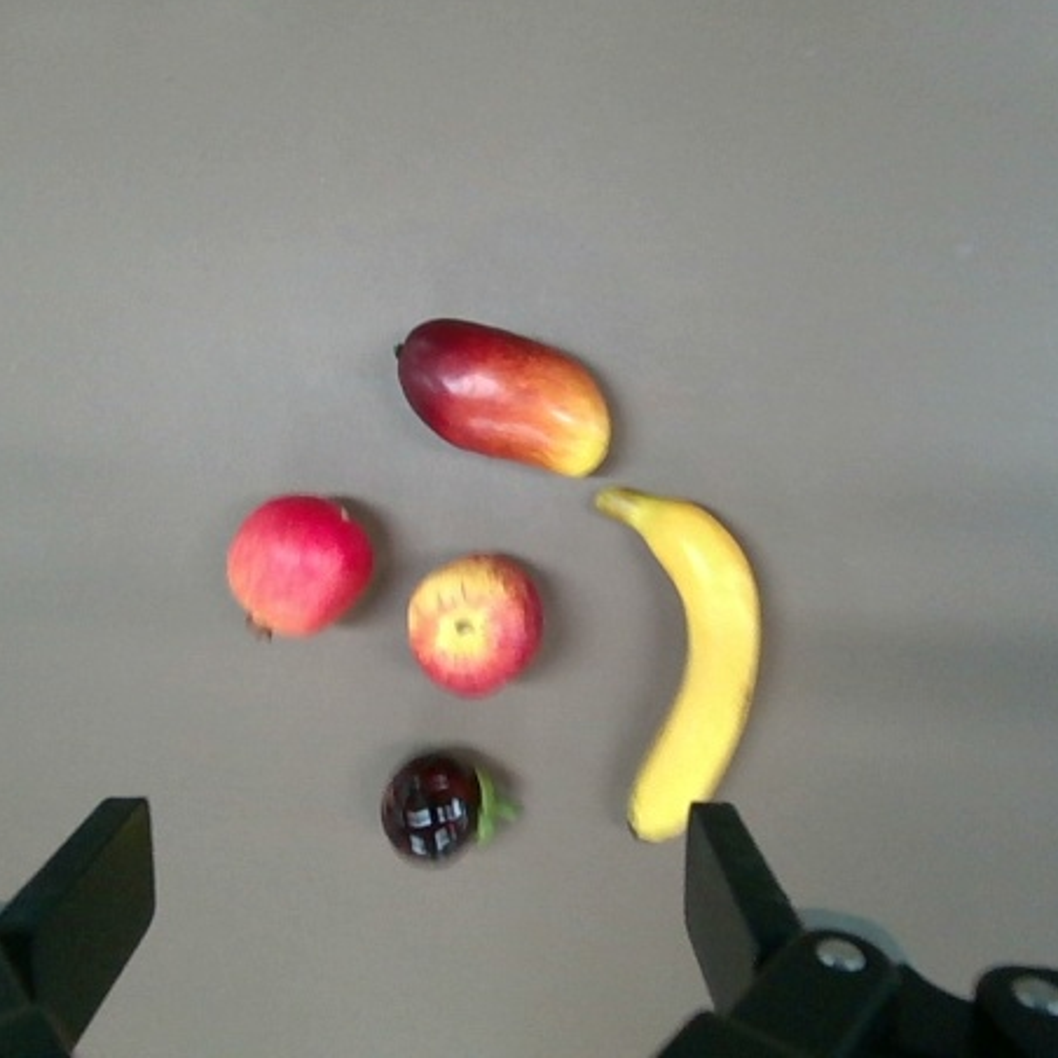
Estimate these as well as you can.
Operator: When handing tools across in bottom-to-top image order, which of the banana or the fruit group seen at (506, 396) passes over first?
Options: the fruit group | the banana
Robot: the banana
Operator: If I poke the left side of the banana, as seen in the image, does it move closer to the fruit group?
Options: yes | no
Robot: no
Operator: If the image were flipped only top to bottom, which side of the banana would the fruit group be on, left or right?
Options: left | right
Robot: left
